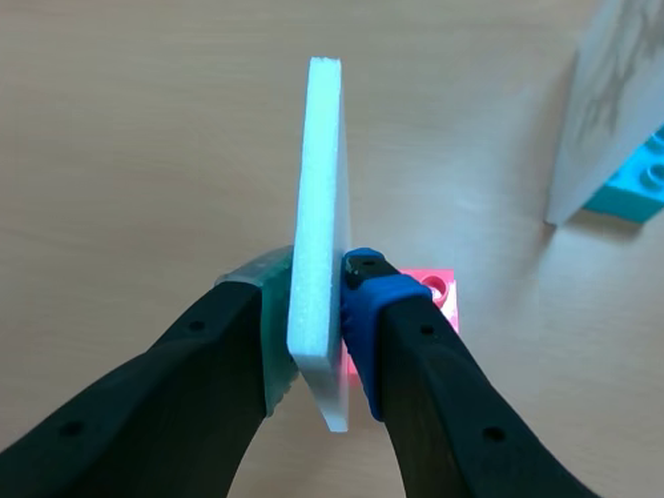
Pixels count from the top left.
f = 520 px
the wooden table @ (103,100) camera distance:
0.234 m
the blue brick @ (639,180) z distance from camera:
0.182 m
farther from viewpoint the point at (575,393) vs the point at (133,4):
the point at (133,4)
